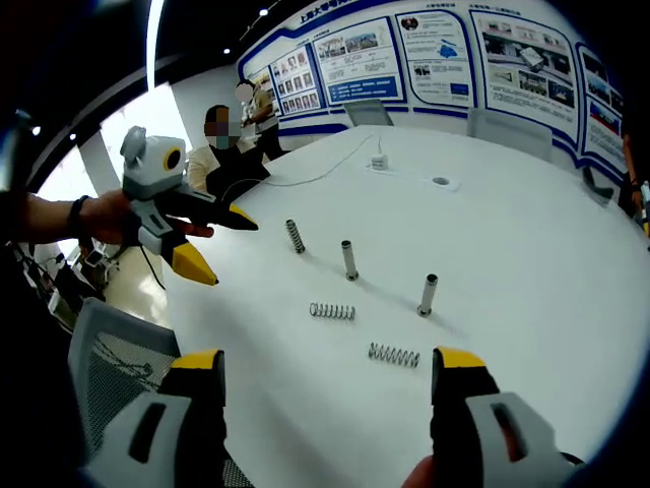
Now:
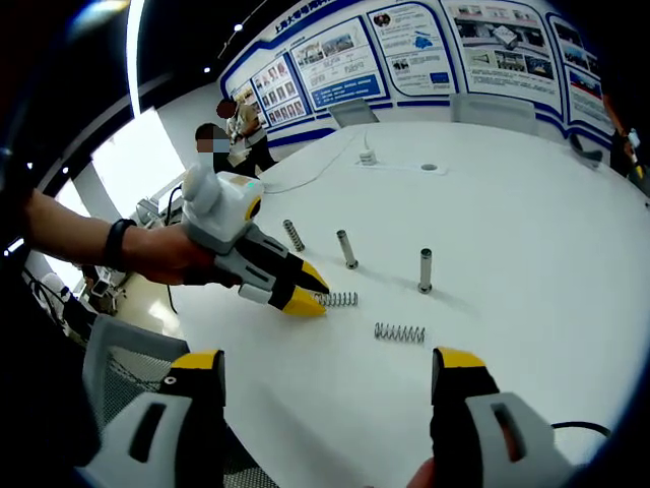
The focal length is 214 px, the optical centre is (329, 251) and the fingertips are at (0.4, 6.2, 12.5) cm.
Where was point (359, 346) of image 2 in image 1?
[351, 363]
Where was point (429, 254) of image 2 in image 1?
[435, 281]
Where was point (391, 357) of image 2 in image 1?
[382, 379]
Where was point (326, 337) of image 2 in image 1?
[320, 349]
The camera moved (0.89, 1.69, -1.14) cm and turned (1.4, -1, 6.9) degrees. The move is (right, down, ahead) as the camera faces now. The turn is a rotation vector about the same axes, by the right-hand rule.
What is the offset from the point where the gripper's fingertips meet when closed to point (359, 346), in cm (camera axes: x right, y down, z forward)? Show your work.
Match in image 1: (351, 363)
Lens distortion: too large to triangulate
Depth by eye ≈ 20.1 cm
Right of the camera ≈ 3.0 cm
Down from the camera ≈ 9.6 cm
Offset = (right, down, depth) - fingertips = (3.0, 9.6, 20.1) - (0.4, 6.2, 12.5) = (2.6, 3.4, 7.6) cm
Would closing now pinch that exact spot? no
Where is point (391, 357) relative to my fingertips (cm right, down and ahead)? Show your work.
Match in image 1: (382, 379)
Lens distortion: too large to triangulate
Depth by eye ≈ 18.1 cm
Right of the camera ≈ 6.0 cm
Down from the camera ≈ 10.1 cm
Offset = (right, down, depth) - fingertips = (6.0, 10.1, 18.1) - (0.4, 6.2, 12.5) = (5.6, 3.9, 5.6) cm
Would closing now pinch that exact spot? no
